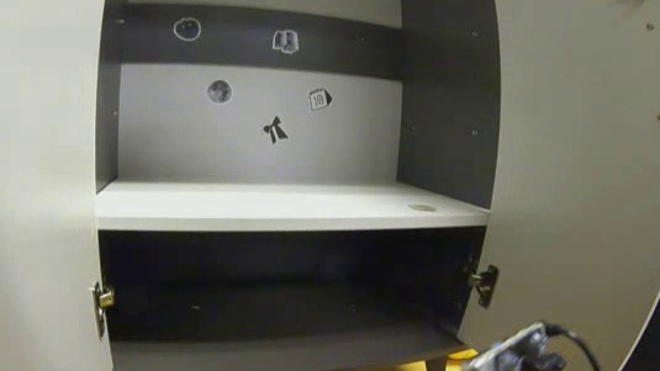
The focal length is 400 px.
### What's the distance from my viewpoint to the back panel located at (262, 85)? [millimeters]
613 millimetres

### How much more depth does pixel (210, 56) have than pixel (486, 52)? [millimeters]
89 millimetres

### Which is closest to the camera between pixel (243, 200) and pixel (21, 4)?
pixel (21, 4)

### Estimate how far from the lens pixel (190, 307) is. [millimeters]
500 millimetres

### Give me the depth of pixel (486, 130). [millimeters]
501 millimetres

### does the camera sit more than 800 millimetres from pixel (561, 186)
no

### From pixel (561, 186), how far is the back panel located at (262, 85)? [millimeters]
468 millimetres

